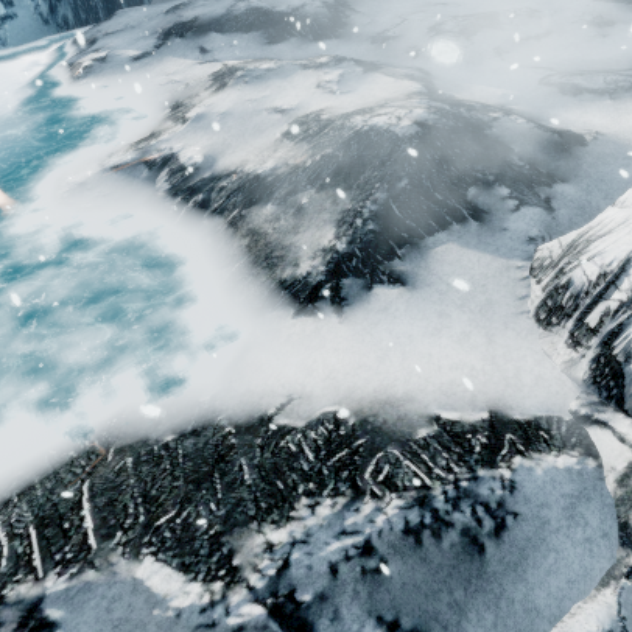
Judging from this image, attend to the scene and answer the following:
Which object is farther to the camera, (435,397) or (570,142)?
(570,142)

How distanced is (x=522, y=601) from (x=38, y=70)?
1607cm

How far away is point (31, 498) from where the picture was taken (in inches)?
140

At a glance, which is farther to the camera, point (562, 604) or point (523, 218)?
point (523, 218)

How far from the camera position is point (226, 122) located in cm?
823

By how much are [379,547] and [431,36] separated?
34.2ft

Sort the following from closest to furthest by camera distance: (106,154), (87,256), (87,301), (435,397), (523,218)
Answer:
(435,397) → (523,218) → (87,301) → (87,256) → (106,154)

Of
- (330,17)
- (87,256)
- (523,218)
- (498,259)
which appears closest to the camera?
(498,259)

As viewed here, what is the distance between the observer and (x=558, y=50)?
9638 mm

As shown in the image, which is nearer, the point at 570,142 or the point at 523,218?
the point at 523,218

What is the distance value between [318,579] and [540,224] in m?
4.29

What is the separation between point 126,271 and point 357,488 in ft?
14.3

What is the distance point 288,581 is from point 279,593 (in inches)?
3.3

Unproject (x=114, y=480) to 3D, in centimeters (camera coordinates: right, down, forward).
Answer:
(-144, 119, 352)

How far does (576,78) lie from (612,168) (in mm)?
3064

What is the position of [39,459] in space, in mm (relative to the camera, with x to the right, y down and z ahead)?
(-2304, 1216, 4131)

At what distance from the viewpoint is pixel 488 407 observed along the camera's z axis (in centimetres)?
384

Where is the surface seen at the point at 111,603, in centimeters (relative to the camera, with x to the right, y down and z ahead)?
(-112, 159, 267)

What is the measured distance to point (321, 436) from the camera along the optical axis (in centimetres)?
371

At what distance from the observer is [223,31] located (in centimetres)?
1224

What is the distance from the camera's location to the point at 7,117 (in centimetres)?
1130

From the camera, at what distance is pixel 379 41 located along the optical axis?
10925mm

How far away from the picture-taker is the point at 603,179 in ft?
19.1
